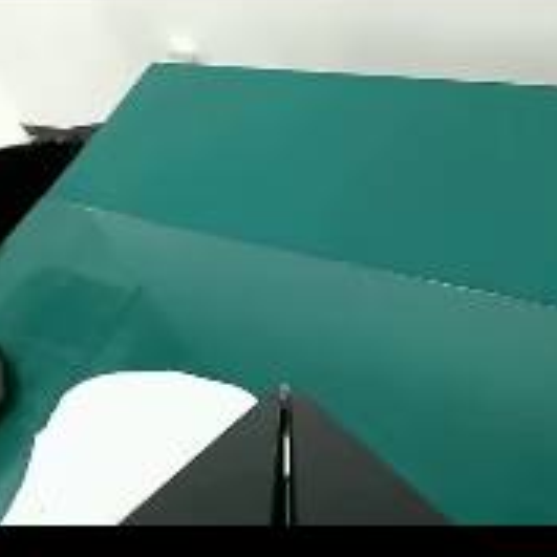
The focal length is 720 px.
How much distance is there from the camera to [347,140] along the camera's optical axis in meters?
0.874

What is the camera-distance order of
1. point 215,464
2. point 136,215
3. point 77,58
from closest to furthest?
point 215,464 < point 136,215 < point 77,58

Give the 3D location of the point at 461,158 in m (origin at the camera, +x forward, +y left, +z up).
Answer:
(0.796, -0.197, 0.130)

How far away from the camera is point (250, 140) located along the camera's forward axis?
0.933 m

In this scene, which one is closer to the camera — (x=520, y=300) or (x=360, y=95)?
(x=520, y=300)

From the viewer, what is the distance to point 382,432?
0.625m

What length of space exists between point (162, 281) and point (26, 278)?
203mm

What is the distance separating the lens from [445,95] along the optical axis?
86.8cm

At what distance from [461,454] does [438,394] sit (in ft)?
0.190

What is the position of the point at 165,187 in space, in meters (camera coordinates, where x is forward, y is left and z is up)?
(0.929, 0.146, 0.118)

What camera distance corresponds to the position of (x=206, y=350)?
74.1 cm

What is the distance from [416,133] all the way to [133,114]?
1.426ft

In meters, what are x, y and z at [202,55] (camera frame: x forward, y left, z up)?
(1.261, 0.132, 0.388)

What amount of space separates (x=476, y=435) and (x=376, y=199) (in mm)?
300

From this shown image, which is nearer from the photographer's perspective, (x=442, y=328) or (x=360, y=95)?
(x=442, y=328)

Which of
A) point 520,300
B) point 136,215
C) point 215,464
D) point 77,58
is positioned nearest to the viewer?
point 215,464

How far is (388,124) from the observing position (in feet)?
2.849

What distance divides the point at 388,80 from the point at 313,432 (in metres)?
0.840

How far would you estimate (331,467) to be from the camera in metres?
0.122

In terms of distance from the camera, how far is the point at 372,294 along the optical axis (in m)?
0.719

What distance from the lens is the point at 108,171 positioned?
3.247 ft

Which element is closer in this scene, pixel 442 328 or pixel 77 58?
pixel 442 328

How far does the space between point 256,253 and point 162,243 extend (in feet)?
0.429
